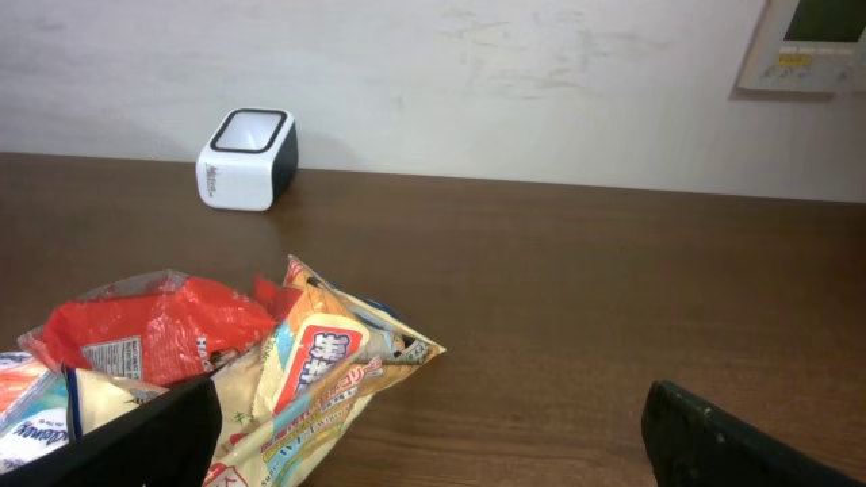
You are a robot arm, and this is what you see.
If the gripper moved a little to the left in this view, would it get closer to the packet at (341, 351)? yes
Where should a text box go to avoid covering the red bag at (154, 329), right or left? right
